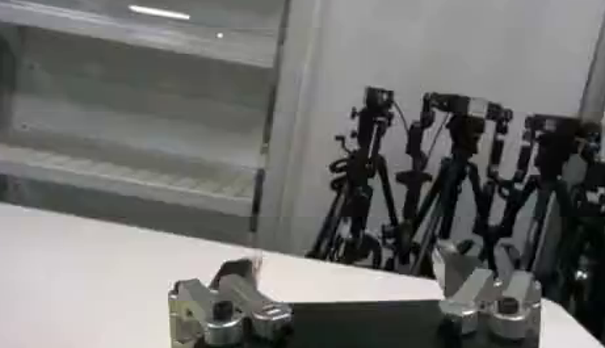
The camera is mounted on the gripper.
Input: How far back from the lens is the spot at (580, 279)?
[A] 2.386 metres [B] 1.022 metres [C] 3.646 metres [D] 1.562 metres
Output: [B]
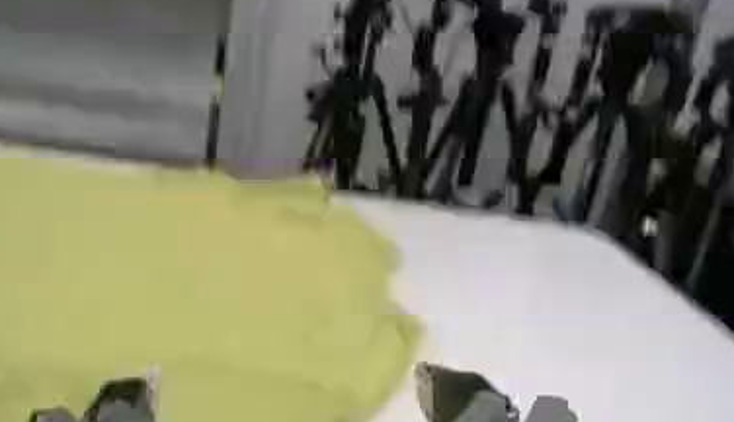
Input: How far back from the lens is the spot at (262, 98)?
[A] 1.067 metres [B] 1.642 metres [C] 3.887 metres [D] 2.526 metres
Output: [B]
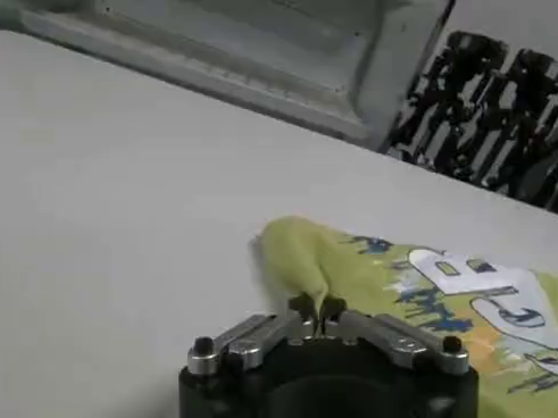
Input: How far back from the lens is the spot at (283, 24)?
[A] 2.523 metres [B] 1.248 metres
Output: [B]
